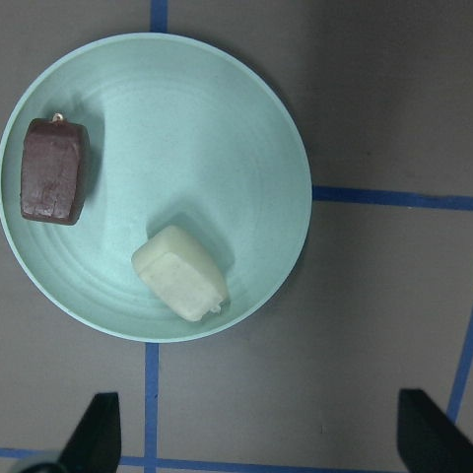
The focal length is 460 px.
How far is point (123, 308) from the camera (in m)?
0.325
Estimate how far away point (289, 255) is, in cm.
30.0
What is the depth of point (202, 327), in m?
0.316
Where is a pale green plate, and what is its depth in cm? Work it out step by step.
Location: (196, 147)
Opposite edges: (153, 33), (153, 341)
Span in pixels = 341 - 33 = 308 px
Physical span ≈ 19.7 cm
Distance = focal length * physical span / span in pixels = 460 * 19.7 / 308 = 29.4 cm
